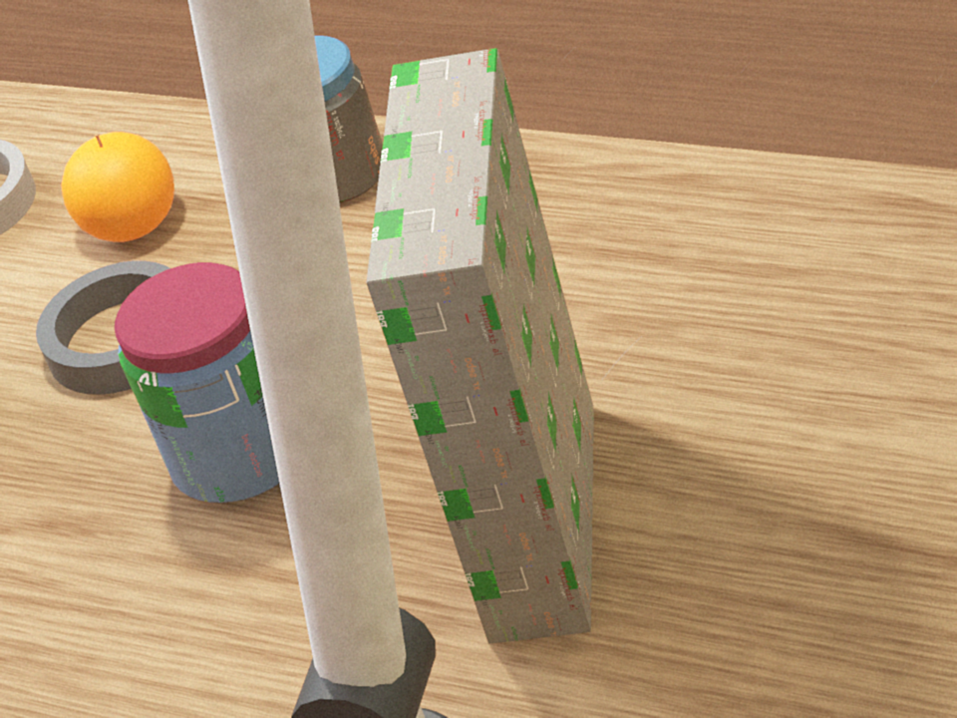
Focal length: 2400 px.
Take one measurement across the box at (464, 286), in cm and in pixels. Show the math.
Actual size ≈ 31.2 cm
Endpoints: (404, 63), (558, 635)
Size in the image = √((558 − 404)² + (635 − 63)²) = 592 px
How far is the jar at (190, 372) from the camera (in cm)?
140.8
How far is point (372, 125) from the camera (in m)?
1.590
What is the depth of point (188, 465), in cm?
139.2
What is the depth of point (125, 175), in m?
1.584
